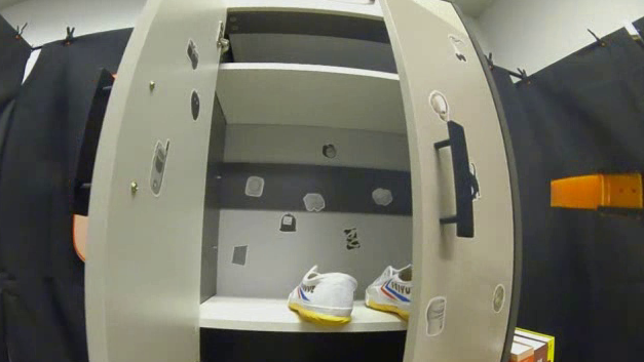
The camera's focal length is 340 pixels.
From where this photo was taken, how far away is the shoe cabinet near (308, 174)? Tell me briefly. Answer: Close to 753 mm.
Work out whether pixel (210, 208) or pixel (226, 276) is the more distant one. Tell me briefly. Answer: My answer is pixel (226, 276).
How far do you reckon pixel (426, 32) is from the shoe cabinet near (308, 174)? Tell me briefly. Answer: Around 481 mm, point to point.
Is pixel (426, 32) less than 200 mm away from where the picture was taken? Answer: Nope
Of the two, pixel (303, 176) and pixel (98, 220), which one is farther back? Tell me briefly. Answer: I'd go with pixel (303, 176).
